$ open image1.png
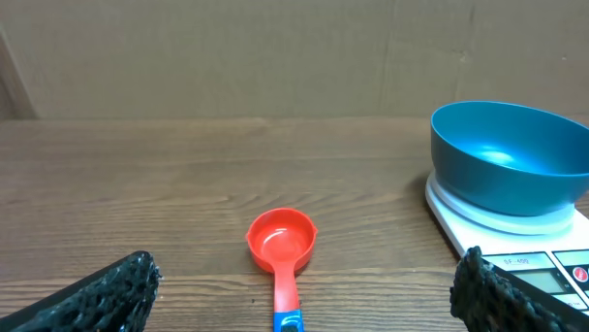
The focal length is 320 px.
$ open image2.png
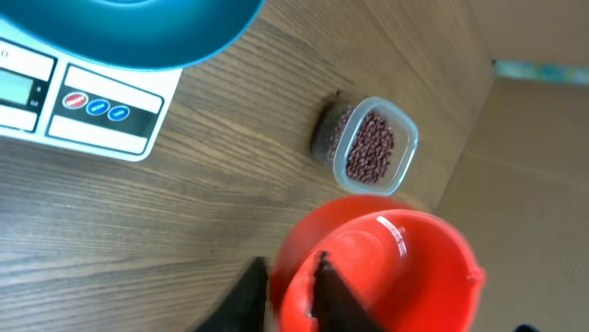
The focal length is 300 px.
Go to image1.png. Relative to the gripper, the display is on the right.
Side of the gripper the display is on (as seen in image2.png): left
